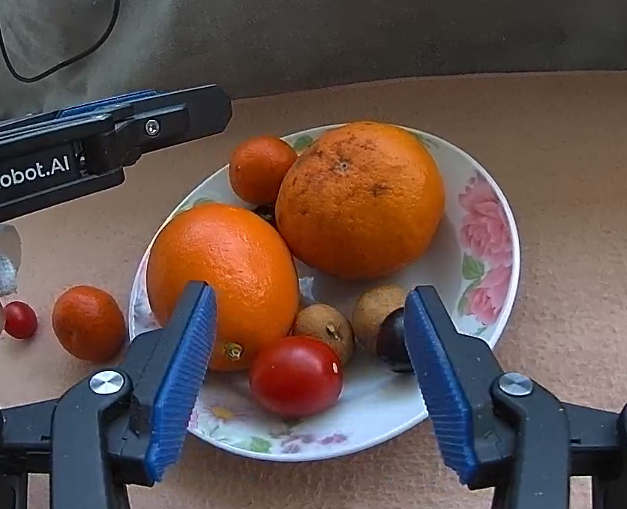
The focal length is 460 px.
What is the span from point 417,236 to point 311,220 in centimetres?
4.3

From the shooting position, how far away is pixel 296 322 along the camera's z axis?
18.4 cm

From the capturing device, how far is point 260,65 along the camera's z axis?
11.23 inches

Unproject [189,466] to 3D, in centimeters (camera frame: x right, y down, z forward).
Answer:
(-5.2, 9.4, 18.2)

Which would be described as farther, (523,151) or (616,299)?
(523,151)

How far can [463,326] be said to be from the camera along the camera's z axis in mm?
168

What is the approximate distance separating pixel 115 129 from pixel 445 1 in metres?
0.205

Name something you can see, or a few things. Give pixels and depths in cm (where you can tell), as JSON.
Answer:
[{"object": "flowered plate", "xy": [497, 258], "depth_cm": 17.5}, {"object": "dark round fruit", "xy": [392, 338]}, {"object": "red tomato", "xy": [296, 375], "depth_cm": 15.6}, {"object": "mandarin", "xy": [262, 169], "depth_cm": 22.3}, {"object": "cherry tomato", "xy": [20, 318], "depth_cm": 25.1}]

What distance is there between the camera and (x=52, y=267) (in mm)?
296

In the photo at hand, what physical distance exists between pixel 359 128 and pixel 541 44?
0.148m

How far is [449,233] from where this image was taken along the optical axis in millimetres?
203

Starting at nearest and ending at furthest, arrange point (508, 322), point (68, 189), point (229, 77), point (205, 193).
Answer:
point (68, 189)
point (508, 322)
point (205, 193)
point (229, 77)

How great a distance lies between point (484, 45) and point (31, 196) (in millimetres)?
258

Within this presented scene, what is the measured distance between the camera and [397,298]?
0.182 metres

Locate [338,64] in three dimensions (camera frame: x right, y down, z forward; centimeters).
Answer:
(1.7, -12.2, 28.1)

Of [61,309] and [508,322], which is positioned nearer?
[508,322]

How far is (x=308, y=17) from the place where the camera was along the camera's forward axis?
25.2 cm

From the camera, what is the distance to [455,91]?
0.267 meters
